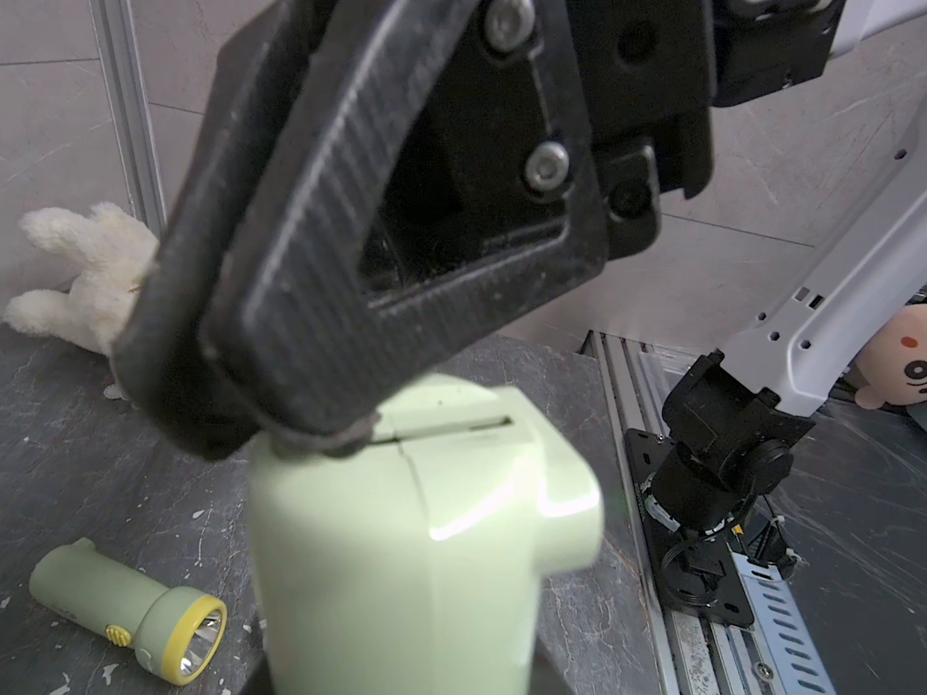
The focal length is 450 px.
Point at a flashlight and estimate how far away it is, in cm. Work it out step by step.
Location: (166, 623)
Endpoints: (38, 563), (215, 651)
Size in pixels = √((215 − 38)² + (651 − 563)²) = 198 px
Physical size ≈ 12.6 cm
Distance = focal length × physical size ÷ size in pixels = 450 × 12.6 ÷ 198 = 28.6 cm
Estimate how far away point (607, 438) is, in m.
0.514
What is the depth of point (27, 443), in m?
0.396
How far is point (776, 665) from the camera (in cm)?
33.8
